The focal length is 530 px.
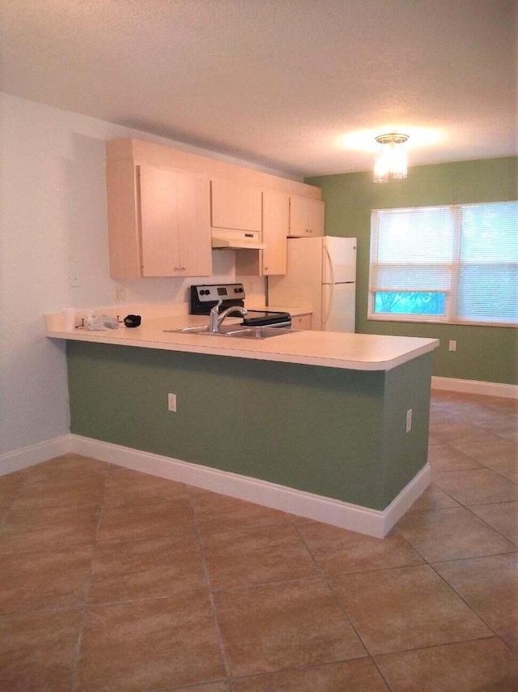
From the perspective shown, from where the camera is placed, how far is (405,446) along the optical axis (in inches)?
111

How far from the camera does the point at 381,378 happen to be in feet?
8.14

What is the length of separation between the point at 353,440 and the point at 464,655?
1.03m

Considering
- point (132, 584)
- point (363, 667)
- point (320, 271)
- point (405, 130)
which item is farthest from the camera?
point (320, 271)

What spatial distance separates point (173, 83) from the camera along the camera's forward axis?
2959 mm

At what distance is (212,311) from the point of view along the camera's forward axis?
3398mm

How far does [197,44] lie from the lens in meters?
2.46

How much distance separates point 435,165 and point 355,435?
381 centimetres

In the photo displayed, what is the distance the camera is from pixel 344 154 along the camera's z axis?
189 inches

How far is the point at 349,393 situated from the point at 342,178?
12.8 feet

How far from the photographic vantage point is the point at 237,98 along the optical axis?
3219 millimetres

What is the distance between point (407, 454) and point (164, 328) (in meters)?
1.90

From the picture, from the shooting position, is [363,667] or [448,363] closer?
[363,667]

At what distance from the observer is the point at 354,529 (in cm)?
262

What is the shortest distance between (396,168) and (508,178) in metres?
1.62

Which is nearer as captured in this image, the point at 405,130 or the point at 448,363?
the point at 405,130

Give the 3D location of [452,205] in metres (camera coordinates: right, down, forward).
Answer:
(1.94, -1.40, 5.34)

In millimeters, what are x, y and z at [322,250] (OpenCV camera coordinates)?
(626, -937, 5270)

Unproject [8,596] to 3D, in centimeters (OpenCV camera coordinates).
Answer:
(-99, 99, 212)

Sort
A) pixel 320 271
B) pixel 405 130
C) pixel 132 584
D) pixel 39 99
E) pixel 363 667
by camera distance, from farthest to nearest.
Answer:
pixel 320 271
pixel 405 130
pixel 39 99
pixel 132 584
pixel 363 667

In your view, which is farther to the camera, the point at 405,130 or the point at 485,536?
the point at 405,130

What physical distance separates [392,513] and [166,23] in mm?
2457

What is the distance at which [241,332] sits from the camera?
348cm
